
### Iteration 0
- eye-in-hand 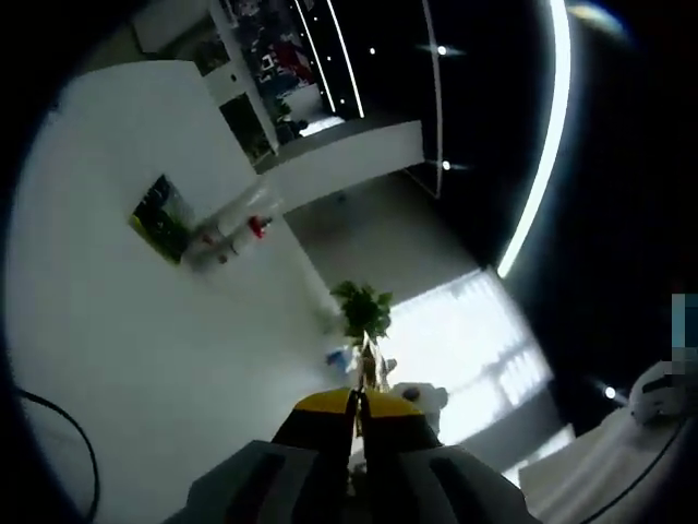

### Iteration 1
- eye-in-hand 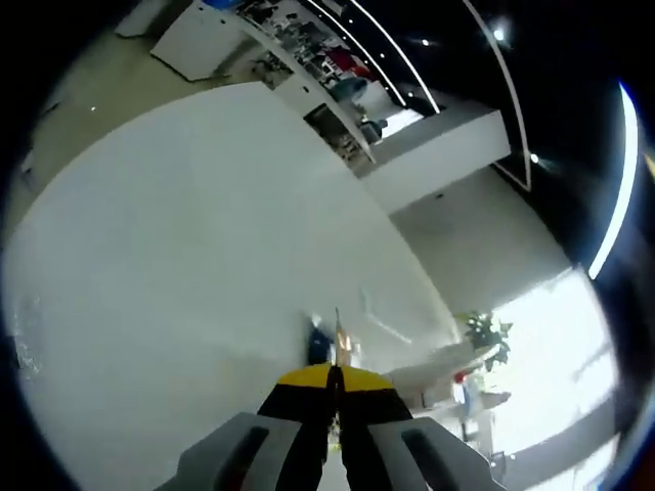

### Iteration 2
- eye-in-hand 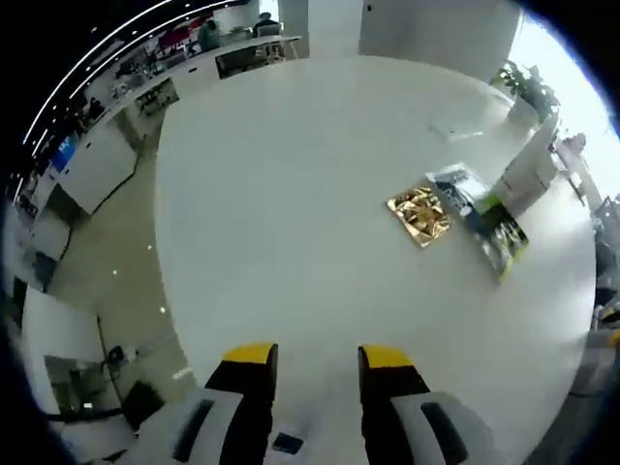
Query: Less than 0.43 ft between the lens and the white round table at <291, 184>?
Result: No.
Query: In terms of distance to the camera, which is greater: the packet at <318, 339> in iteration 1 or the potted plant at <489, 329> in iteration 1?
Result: For the packet at <318, 339> in iteration 1 versus the potted plant at <489, 329> in iteration 1, the deeper object is the potted plant.
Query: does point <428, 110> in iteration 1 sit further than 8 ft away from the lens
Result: Yes.
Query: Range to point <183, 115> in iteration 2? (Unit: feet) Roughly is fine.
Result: In camera coordinates, point <183, 115> in iteration 2 has a depth of 1 ft.
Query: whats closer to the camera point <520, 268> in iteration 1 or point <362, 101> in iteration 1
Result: Between point <362, 101> in iteration 1 and point <520, 268> in iteration 1, the nearer to the camera turns out to be point <520, 268> in iteration 1.
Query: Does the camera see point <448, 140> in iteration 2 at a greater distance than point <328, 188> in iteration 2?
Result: Yes.
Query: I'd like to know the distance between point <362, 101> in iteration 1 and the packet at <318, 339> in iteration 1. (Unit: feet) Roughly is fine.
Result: The segment joining point <362, 101> in iteration 1 and the packet at <318, 339> in iteration 1 has a length of 21 ft.
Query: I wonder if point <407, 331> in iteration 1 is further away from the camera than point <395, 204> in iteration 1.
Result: No.
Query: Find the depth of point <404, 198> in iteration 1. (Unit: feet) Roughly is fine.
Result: The camera sees point <404, 198> in iteration 1 at a depth of 8 ft.
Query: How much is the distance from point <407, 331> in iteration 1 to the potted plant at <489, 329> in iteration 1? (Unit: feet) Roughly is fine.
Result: The straight-line distance between point <407, 331> in iteration 1 and the potted plant at <489, 329> in iteration 1 is 2 ft.
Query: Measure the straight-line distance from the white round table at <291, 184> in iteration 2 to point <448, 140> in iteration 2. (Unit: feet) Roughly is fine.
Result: Measured in 3D, the distance from the white round table at <291, 184> in iteration 2 to point <448, 140> in iteration 2 is 1 ft.
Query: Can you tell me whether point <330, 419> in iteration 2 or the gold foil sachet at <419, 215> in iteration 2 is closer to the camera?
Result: Comparing point <330, 419> in iteration 2 with the gold foil sachet at <419, 215> in iteration 2, the nearer to the camera is point <330, 419> in iteration 2.
